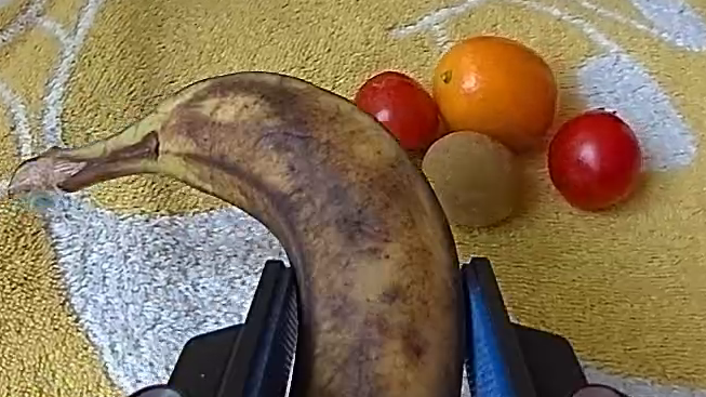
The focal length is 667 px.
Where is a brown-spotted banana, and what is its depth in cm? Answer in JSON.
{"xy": [347, 316], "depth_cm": 10.2}
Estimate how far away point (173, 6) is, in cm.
25.2
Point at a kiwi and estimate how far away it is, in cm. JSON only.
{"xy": [468, 177], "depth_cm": 18.2}
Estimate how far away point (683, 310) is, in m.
0.174
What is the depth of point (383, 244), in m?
0.108
